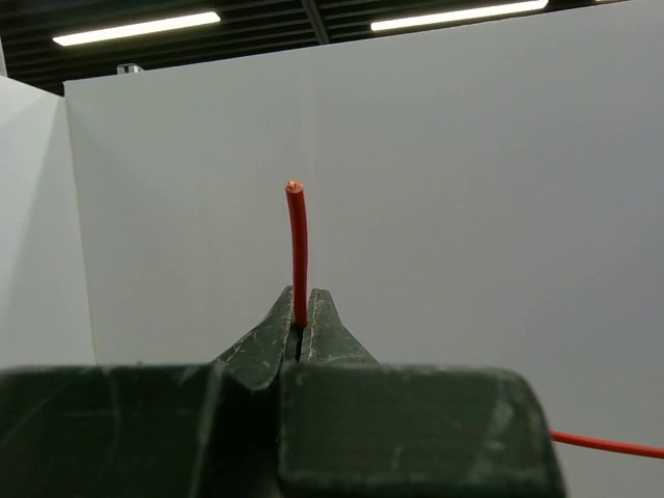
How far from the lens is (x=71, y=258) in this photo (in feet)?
2.103

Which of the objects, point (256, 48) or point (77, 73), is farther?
point (77, 73)

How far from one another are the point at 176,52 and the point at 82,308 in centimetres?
210.0

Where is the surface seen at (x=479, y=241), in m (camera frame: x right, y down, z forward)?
(0.217, -0.016, 0.567)

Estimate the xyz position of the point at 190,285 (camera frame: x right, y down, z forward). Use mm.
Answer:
(-213, 52, 647)

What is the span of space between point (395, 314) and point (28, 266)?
0.527 meters

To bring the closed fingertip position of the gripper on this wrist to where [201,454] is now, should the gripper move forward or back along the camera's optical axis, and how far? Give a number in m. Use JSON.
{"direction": "back", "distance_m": 0.112}

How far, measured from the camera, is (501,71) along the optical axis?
53.8cm

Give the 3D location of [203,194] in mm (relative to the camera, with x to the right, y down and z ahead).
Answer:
(-186, -90, 628)

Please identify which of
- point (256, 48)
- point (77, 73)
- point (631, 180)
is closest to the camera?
point (631, 180)

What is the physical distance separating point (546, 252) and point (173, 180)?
556 millimetres

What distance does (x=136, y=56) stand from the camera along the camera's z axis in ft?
7.679

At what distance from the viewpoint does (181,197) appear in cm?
63.5

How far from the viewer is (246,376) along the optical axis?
0.074 meters

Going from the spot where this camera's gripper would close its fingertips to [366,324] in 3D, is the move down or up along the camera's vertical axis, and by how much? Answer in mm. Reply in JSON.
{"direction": "down", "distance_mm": 90}

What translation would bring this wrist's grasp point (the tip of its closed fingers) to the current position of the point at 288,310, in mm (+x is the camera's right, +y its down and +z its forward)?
(-5, 0, -31)

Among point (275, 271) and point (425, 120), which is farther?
point (275, 271)

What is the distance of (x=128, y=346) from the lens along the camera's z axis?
2.223 ft

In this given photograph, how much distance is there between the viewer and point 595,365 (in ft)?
1.823

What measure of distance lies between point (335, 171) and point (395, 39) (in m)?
0.196

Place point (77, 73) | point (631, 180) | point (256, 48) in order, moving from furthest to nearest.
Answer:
1. point (77, 73)
2. point (256, 48)
3. point (631, 180)

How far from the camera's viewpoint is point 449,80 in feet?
1.805

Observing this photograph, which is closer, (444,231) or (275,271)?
(444,231)

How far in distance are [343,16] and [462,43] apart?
5.676 feet

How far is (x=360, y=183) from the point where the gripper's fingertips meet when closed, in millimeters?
456

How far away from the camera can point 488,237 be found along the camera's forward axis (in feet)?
1.852

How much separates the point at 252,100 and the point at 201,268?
267 millimetres
